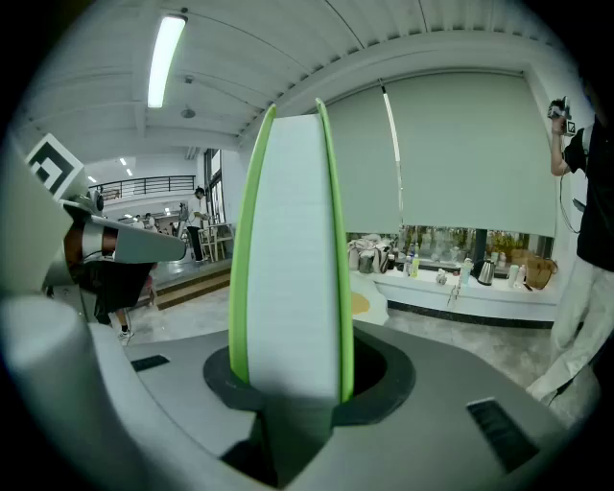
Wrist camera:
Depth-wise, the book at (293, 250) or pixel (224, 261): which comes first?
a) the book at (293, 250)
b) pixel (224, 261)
a

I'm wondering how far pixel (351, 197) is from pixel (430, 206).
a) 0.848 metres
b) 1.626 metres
a

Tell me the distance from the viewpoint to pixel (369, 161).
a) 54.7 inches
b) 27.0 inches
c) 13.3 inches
a

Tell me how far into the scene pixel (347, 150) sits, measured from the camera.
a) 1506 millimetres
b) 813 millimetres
a

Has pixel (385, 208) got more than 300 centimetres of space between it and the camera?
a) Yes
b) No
b

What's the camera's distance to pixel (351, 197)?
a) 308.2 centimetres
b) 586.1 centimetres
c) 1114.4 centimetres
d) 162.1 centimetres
d

